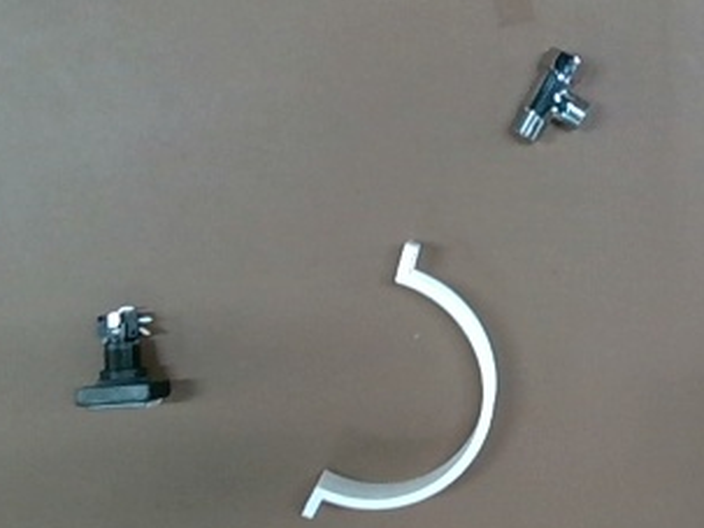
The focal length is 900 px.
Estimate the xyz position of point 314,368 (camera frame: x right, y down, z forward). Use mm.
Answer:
(-23, 69, 608)

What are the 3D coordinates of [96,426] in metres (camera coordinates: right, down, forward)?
(-0.170, 0.110, 0.644)

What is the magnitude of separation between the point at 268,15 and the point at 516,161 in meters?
0.183

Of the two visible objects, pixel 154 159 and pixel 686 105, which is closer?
pixel 686 105

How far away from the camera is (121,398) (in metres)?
0.613

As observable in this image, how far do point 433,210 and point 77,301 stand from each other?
24.6 centimetres

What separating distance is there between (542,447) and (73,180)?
355mm

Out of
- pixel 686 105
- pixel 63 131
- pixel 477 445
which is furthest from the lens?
pixel 63 131

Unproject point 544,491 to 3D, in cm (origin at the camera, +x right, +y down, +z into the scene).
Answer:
(12.8, 15.1, 58.9)

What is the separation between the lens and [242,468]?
62.7 cm

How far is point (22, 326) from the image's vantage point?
64.5cm

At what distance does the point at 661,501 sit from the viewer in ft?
1.884

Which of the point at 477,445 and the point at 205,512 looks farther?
the point at 205,512

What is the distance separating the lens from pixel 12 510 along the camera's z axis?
0.664m

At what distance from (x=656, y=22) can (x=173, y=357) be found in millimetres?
382

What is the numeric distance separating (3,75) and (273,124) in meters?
0.180

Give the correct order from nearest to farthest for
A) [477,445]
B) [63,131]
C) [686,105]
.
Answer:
[686,105] < [477,445] < [63,131]

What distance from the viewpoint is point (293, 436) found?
61.7 centimetres

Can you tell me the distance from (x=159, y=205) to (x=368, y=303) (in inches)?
5.94

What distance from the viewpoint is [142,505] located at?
64.5 centimetres

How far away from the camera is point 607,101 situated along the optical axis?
0.549 m

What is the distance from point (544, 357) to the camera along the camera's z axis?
57.7 centimetres

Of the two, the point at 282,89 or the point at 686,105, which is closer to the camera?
the point at 686,105
